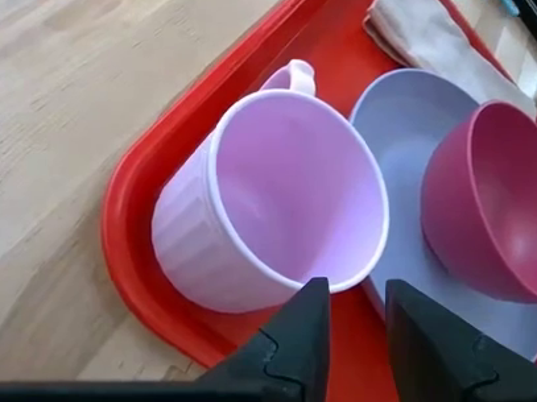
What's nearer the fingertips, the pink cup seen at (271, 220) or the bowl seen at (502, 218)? the pink cup
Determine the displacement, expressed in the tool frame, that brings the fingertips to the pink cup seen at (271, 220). 4.2 cm to the left, then 2.7 cm down, then 13.9 cm forward
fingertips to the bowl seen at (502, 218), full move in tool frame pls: 14.2 cm to the right, then 6.4 cm down, then 25.2 cm forward
